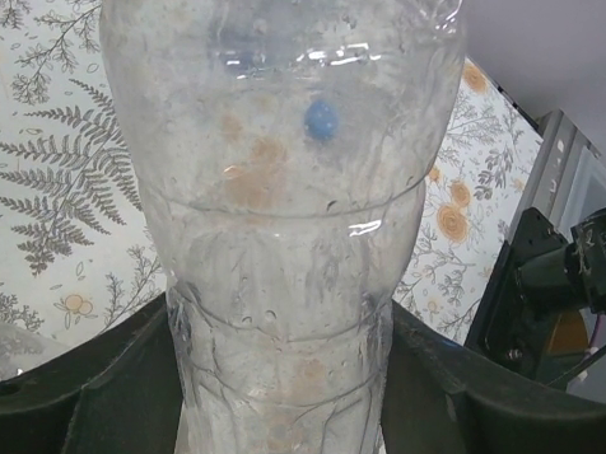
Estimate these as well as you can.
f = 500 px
Query: From the spot at [316, 364], how far is the spot at [275, 345]? (Unit: inches) Tell me briefly.
Result: Around 0.4 inches.
Query: Which has the lower depth value, the spot at [264, 276] or the spot at [518, 370]? Tell me briefly.
Result: the spot at [264, 276]
Query: i need the depth for the spot at [120, 220]
(Unit: inches) Tell me briefly.
Result: Estimated at 13.1 inches.
Query: Depth comparison between the spot at [275, 345] and the spot at [565, 238]: which is farther? Tell me briefly.
Result: The spot at [565, 238], by depth.
Query: Checking: how far is the spot at [140, 443] from my camera right now? (Unit: inches) Tell me briefly.
Result: Approximately 3.8 inches.
Query: Checking: how far is the spot at [316, 364] from my camera right now? (Unit: inches) Tell me briefly.
Result: Close to 4.2 inches.
